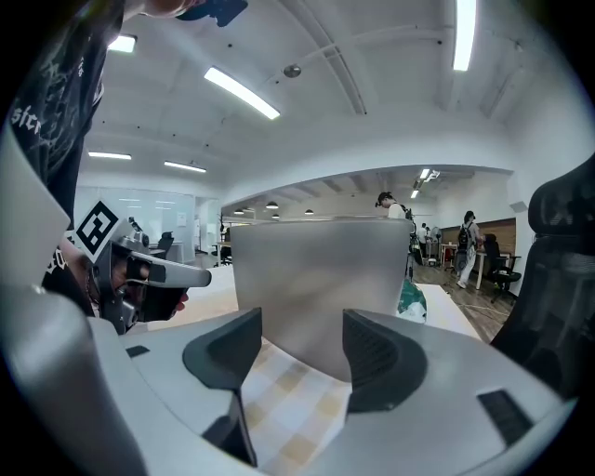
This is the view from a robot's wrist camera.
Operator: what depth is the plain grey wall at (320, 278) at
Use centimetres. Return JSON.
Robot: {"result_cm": 14.2}
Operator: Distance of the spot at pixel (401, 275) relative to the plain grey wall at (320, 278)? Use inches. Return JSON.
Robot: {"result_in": 3.2}
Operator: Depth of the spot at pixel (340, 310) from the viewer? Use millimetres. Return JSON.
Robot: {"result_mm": 134}
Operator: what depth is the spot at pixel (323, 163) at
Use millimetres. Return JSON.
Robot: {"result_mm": 2987}
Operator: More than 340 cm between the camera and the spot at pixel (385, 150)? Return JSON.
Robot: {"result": false}
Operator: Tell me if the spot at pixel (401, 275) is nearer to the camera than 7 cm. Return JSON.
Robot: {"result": false}
